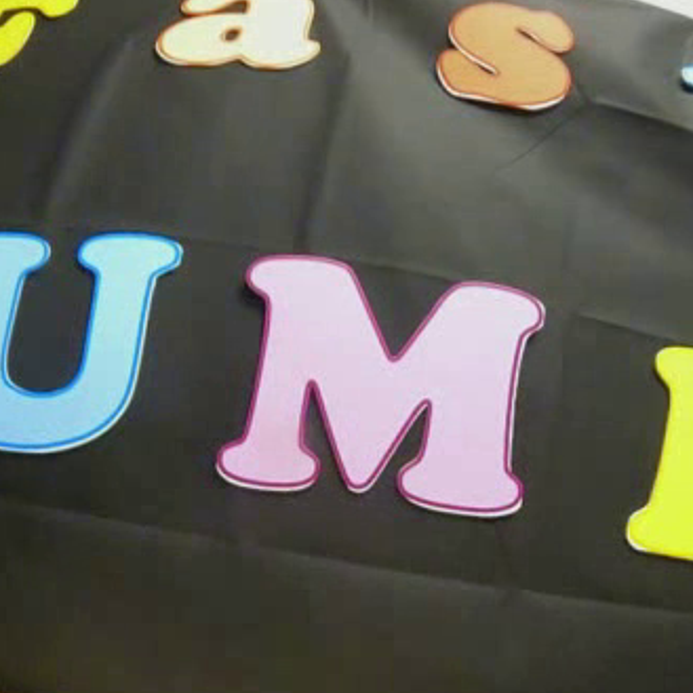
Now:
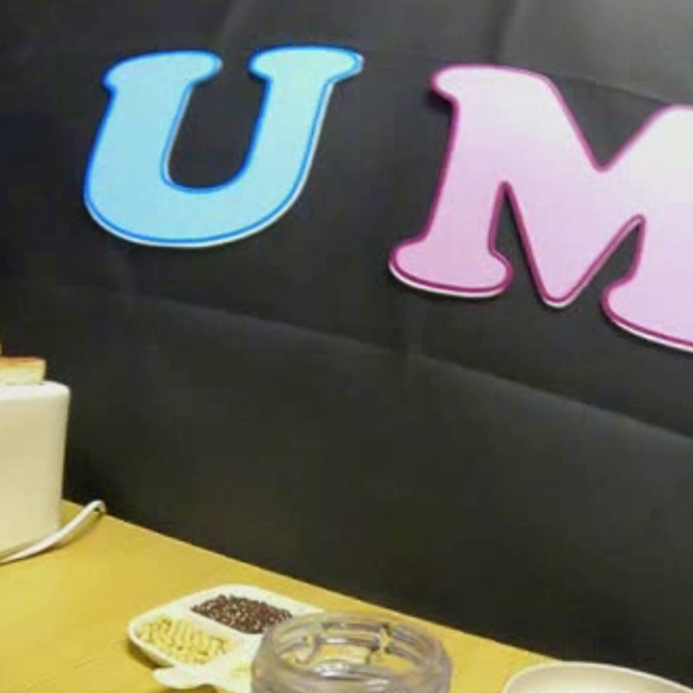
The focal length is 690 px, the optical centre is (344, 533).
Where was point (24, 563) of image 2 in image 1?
out of view
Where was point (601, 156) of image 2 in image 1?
[394, 346]
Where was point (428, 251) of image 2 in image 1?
[248, 453]
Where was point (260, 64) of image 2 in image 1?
[87, 253]
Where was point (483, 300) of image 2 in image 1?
[297, 492]
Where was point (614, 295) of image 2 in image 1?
[406, 476]
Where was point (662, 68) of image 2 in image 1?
[452, 240]
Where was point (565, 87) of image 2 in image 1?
[364, 274]
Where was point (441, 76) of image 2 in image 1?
[254, 269]
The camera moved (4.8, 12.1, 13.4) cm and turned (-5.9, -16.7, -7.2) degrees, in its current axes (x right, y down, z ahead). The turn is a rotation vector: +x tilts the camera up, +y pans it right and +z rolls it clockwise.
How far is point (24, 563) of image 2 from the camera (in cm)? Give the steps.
In image 1: out of view, so can't triangulate
Estimated depth ≈ 57.3 cm
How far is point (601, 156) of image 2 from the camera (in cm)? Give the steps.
In image 1: (394, 346)
Lens distortion: too large to triangulate
Estimated depth ≈ 52.4 cm
